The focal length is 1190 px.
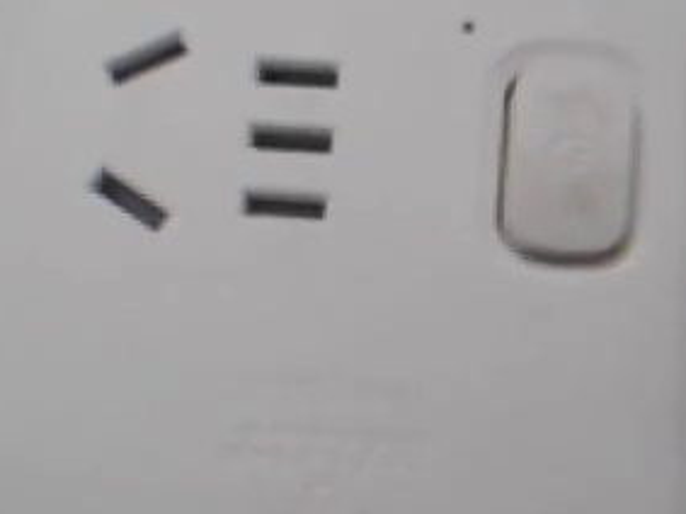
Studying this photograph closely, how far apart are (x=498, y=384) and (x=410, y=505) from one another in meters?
0.012

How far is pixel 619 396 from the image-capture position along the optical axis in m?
0.096

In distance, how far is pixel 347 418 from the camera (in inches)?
3.81

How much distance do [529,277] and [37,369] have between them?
41 mm

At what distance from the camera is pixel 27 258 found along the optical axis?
101 millimetres

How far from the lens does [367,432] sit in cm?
9.6

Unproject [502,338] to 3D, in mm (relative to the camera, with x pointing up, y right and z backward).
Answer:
(-7, 13, -97)

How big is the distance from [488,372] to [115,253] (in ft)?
0.108

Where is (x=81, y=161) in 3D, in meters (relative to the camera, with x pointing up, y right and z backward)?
(0.008, -0.022, -0.103)

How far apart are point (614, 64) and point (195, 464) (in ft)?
0.161

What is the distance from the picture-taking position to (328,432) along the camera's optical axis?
0.097 m

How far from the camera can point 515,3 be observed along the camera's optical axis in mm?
104

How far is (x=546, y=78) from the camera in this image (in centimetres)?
10.2

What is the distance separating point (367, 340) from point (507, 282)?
0.013 metres

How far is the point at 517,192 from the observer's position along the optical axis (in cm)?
10.0

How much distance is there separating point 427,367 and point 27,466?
34 millimetres

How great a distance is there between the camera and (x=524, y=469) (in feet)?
0.311

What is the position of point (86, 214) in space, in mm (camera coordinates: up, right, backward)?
(4, -22, -102)
